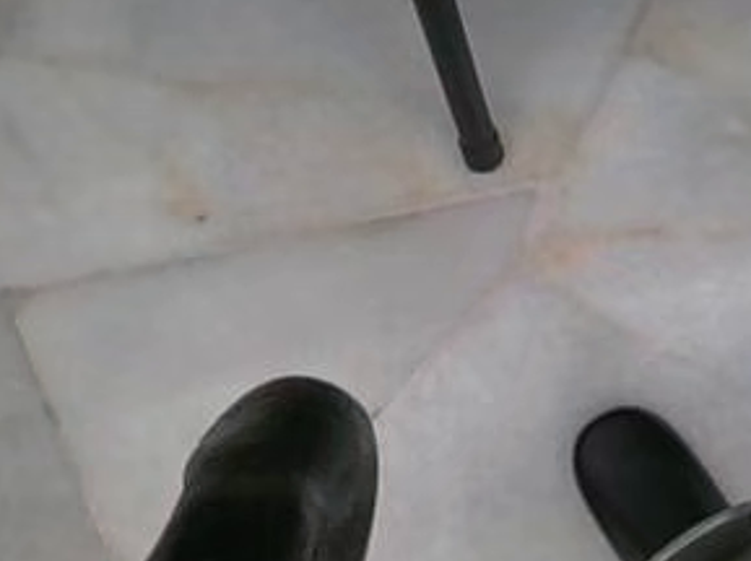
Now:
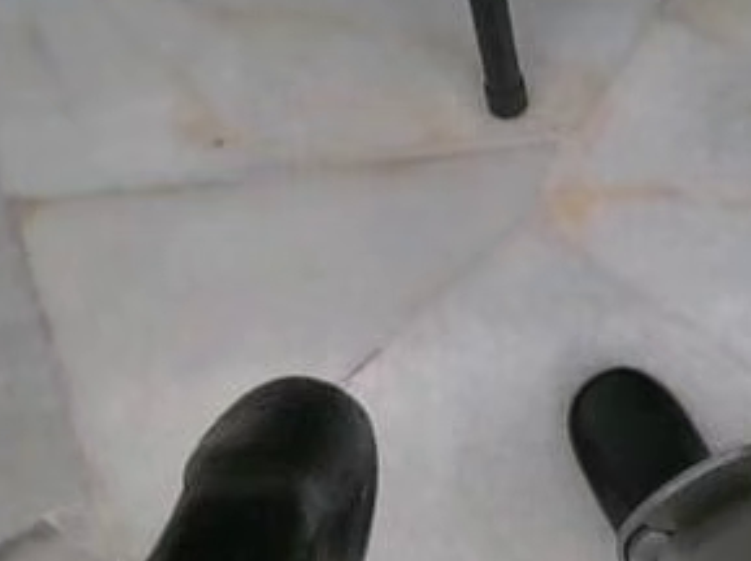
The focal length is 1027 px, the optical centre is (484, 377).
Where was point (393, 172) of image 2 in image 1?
[377, 233]
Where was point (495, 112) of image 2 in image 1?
[471, 166]
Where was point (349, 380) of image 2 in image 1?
hidden
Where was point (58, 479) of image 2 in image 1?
out of view
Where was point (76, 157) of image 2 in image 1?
[63, 243]
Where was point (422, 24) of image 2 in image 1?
[392, 82]
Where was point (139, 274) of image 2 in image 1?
[136, 354]
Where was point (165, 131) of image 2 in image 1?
[147, 210]
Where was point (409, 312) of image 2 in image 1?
[405, 371]
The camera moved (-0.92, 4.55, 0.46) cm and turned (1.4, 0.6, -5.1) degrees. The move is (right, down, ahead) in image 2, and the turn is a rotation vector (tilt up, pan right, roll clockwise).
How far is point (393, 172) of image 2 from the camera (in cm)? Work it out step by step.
In image 1: (377, 233)
Lens distortion: small
With the camera's turn undone = (377, 233) rotated by (-1.4, -0.6, 5.1) degrees = (379, 249)
Shift in y = 249 − 172 = 77 px
Pixels from centre = 249 − 377 = -128 px
Depth = (focal length × move down − pixels from centre × move ahead) / shift = (1027 × 4.55 − (-128) × 0.46) / 77 = (4672.85 − (-58.88)) / 77 = 4731.73 / 77 = 61.5 cm
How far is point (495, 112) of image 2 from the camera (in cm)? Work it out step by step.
In image 1: (471, 166)
Lens distortion: small
With the camera's turn undone = (471, 166) rotated by (-1.4, -0.6, 5.1) degrees = (478, 191)
Shift in y = 191 − 112 = 79 px
Pixels from centre = 191 − 377 = -186 px
Depth = (focal length × move down − pixels from centre × move ahead) / shift = (1027 × 4.55 − (-186) × 0.46) / 79 = (4672.85 − (-85.56)) / 79 = 4758.41 / 79 = 60.2 cm
